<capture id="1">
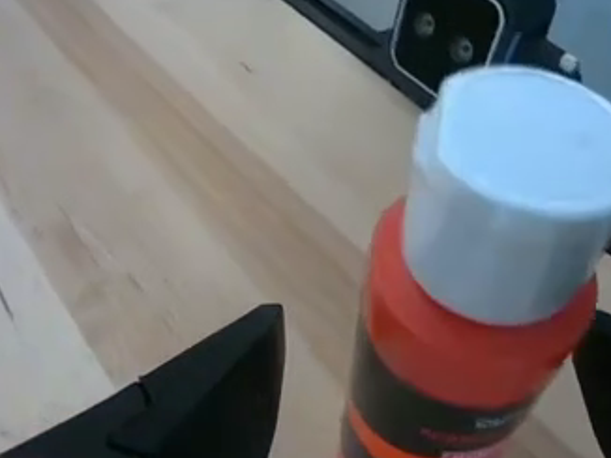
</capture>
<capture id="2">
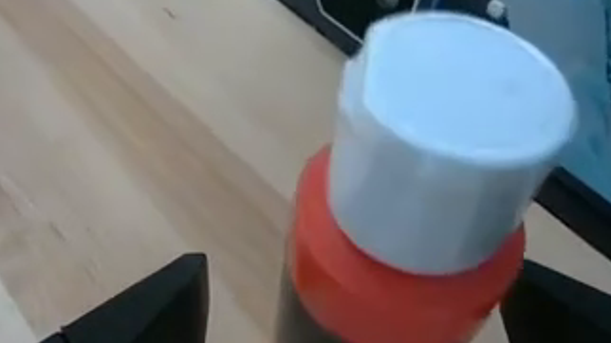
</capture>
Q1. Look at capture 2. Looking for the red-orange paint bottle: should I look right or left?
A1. right

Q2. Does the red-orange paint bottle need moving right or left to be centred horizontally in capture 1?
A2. left

